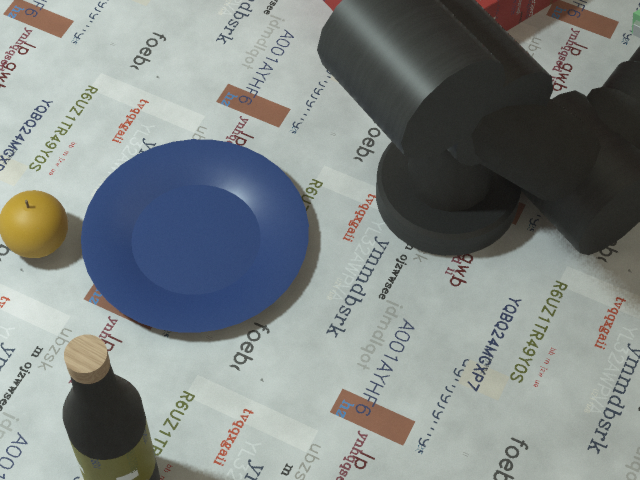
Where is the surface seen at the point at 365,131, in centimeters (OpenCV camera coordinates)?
(4.3, -10.4, 138.8)

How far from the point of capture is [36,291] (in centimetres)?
129.6

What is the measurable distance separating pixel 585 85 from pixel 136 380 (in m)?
0.525

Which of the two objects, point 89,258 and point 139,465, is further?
point 89,258

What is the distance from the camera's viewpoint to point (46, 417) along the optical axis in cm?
123.2

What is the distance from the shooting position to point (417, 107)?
1.066 meters

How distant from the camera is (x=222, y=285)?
1.295 meters

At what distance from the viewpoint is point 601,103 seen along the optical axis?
4.239 feet

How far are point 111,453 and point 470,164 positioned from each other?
373 millimetres

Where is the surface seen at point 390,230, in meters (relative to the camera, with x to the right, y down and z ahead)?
(0.065, -0.009, 1.330)

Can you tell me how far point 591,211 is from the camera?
1.243m

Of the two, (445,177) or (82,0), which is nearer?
(445,177)

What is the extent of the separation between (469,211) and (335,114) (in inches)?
7.16

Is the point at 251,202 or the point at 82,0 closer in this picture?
the point at 251,202

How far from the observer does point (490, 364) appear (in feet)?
4.130

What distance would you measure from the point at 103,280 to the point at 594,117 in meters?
0.457

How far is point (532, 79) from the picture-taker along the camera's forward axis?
1148 mm

